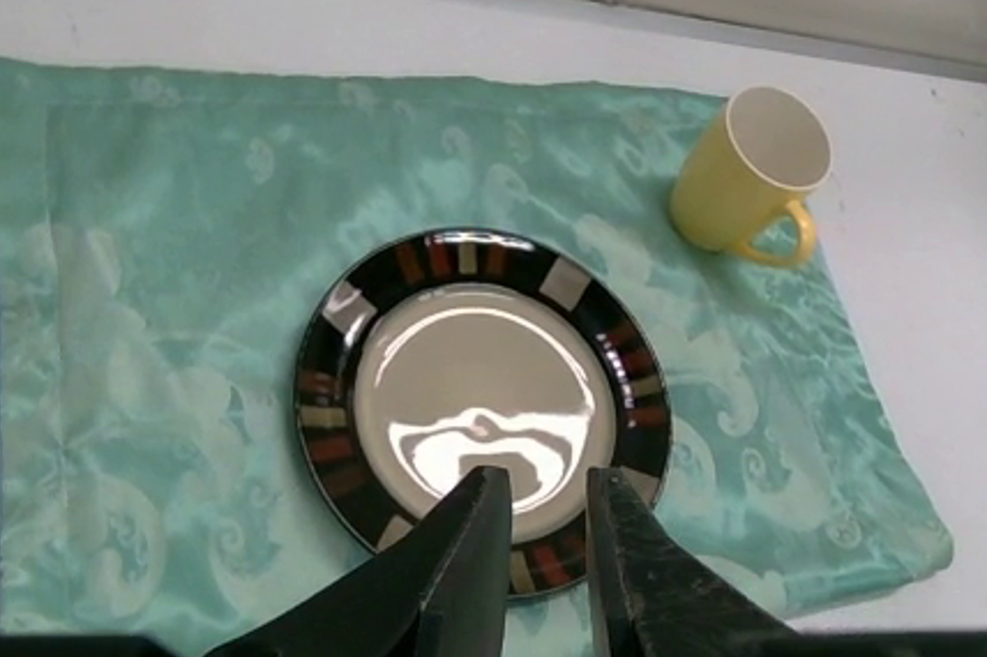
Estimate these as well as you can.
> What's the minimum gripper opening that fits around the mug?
about 86mm
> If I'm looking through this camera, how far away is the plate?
about 530mm
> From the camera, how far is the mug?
about 560mm
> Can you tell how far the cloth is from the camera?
about 478mm
